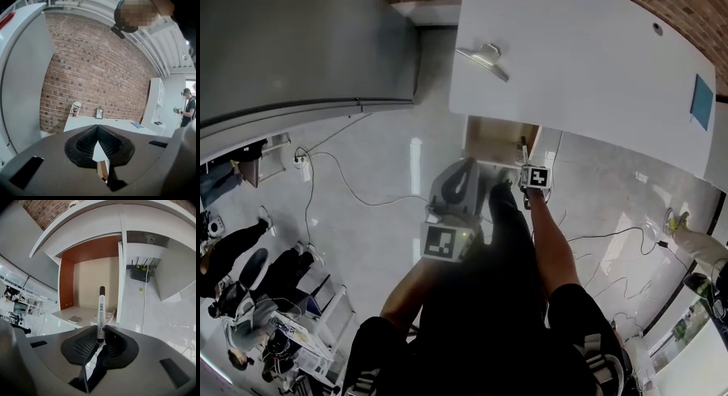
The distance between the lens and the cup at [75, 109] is 61.1cm.
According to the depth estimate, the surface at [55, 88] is 59.5cm from the camera.
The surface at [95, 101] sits 80.3cm from the camera.
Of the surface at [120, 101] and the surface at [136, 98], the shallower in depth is the surface at [120, 101].
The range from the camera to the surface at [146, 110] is 127.6cm.
